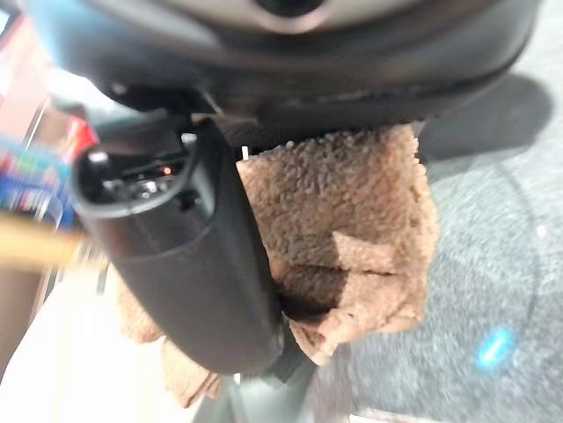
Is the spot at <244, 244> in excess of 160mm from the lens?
No
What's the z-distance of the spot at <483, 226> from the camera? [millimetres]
404mm
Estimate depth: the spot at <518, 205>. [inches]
14.9in
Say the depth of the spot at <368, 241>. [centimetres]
7.2cm
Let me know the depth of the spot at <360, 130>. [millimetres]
66mm
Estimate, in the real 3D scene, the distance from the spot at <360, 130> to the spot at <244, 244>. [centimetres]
4.0cm
